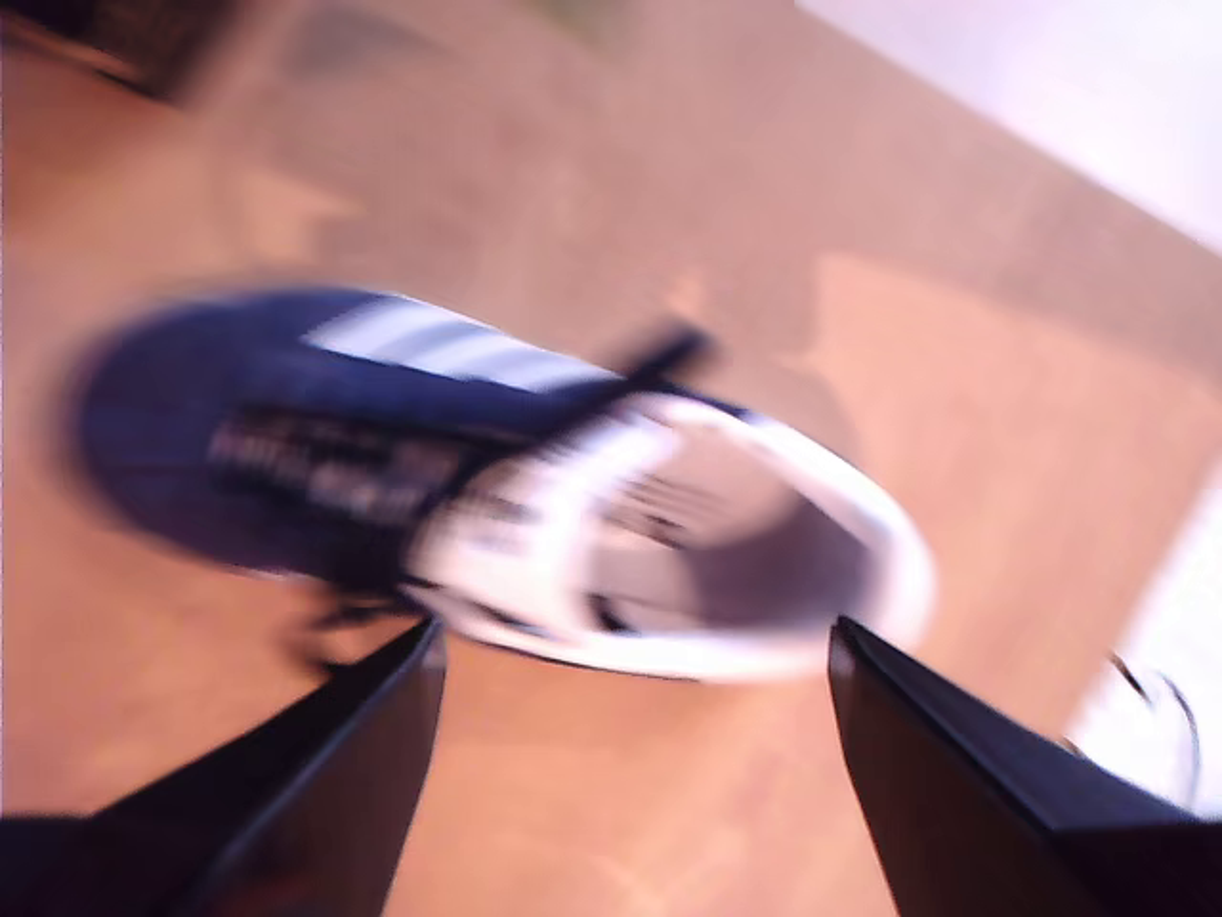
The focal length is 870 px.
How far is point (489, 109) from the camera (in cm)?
31.5
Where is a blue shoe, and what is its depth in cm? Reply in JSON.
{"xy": [363, 440], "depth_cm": 23.8}
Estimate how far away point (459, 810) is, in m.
0.311
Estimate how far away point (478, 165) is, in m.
0.315
